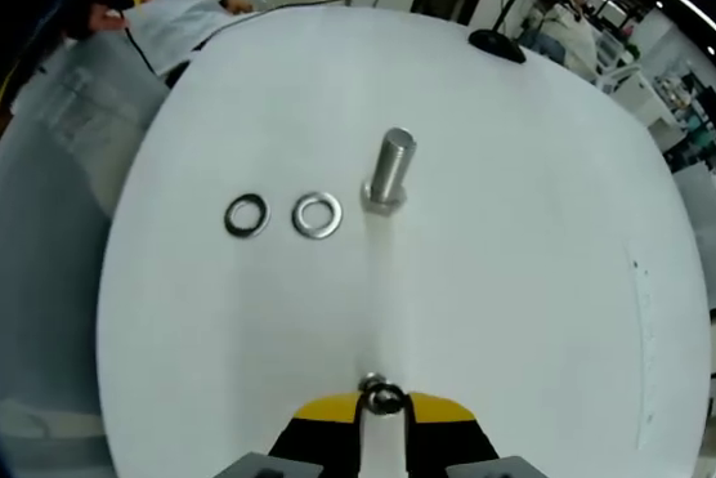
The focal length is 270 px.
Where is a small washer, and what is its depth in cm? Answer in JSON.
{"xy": [318, 197], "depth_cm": 18.9}
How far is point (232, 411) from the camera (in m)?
0.143
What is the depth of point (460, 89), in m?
0.253
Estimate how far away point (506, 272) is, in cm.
19.8
